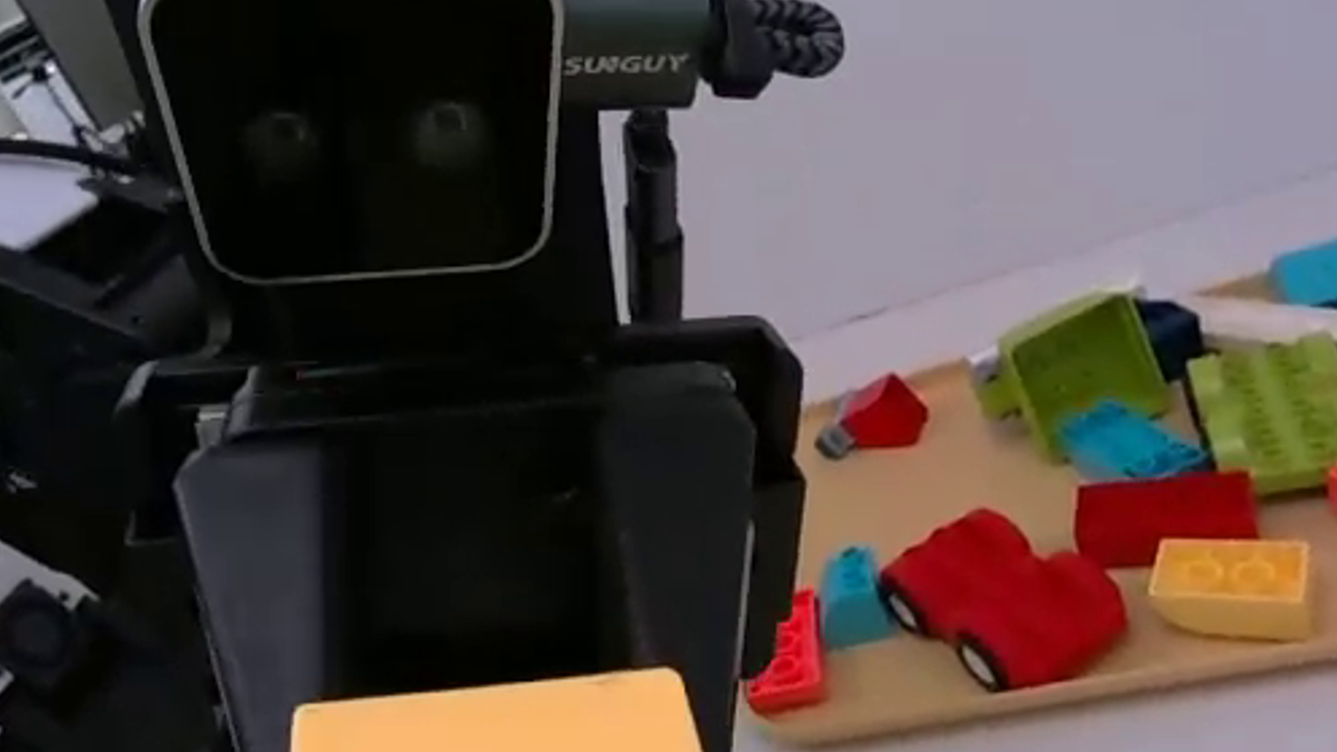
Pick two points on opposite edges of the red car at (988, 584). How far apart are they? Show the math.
True size ~ 8.9 cm
Edge pixels: (927, 536), (1090, 664)
Size in the image = sqrt((1090 - 927)**2 + (664 - 536)**2) = 207 px
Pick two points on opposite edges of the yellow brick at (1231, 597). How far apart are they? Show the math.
True size ~ 3.7 cm
Edge pixels: (1231, 540), (1231, 637)
Size in the image = 637 - 540 = 97 px
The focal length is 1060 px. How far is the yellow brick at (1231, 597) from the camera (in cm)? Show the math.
Distance = focal length * true size / size in the image = 1060 * 3.7 / 97 = 40.4 cm
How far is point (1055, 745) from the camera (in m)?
0.392
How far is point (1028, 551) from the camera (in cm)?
44.2
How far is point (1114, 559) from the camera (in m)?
0.438
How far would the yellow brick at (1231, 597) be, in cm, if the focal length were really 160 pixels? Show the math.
Distance = focal length * true size / size in the image = 160 * 3.7 / 97 = 6.1 cm
